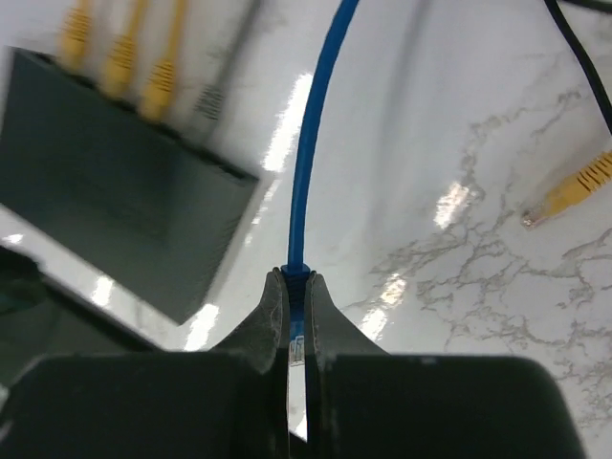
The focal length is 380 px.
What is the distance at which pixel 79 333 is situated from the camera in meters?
0.284

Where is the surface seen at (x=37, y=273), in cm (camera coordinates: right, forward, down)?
(-12.5, 17.3, 2.0)

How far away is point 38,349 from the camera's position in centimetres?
30.0

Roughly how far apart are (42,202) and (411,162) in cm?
22.1

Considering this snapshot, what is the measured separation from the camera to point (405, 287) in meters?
0.207

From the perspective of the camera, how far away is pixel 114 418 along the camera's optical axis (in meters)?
0.030

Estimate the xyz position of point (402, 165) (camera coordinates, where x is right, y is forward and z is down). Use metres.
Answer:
(0.050, 0.190, -0.033)

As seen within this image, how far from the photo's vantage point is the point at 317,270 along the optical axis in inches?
8.59

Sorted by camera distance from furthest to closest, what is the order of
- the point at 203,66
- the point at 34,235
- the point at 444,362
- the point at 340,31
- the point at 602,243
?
1. the point at 34,235
2. the point at 203,66
3. the point at 602,243
4. the point at 340,31
5. the point at 444,362

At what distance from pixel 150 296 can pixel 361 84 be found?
0.170 metres

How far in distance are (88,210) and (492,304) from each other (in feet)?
0.774

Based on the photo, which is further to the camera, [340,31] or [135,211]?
[135,211]

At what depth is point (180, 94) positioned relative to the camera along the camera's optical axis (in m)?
0.213

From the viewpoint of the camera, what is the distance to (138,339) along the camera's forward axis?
0.273 m

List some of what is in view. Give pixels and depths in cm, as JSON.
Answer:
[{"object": "blue plug", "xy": [298, 287], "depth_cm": 12.8}, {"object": "loose yellow plug", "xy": [574, 191], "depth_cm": 15.9}, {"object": "switch", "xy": [115, 201], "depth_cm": 21.5}]

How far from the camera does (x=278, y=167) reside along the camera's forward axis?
0.209m

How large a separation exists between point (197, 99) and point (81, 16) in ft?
0.247

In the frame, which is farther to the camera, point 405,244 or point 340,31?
point 405,244
